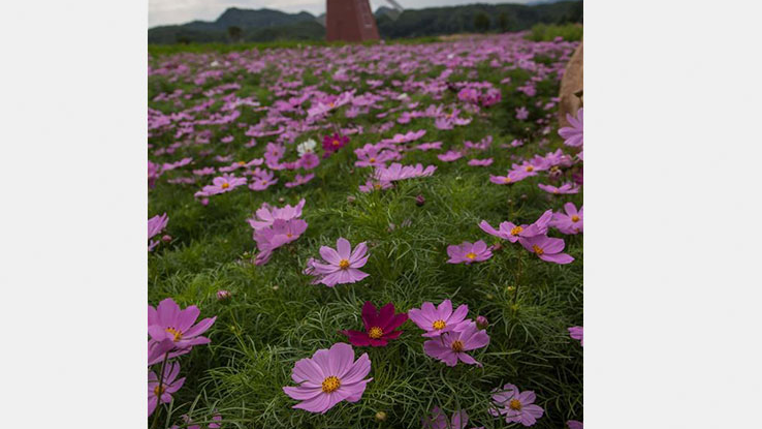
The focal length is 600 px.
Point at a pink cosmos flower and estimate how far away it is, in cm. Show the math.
Position in the image: (328, 378)
Endpoints: (288, 395), (369, 361)
Apparent span = sqrt((369 - 288)^2 + (395 - 361)^2) = 88 px
True span: about 7.7 cm
Depth = focal length * true span / apparent span = 600 * 7.7 / 88 = 52.5 cm
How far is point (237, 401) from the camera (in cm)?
60.4
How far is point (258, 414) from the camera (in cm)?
59.3
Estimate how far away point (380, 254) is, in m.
0.722
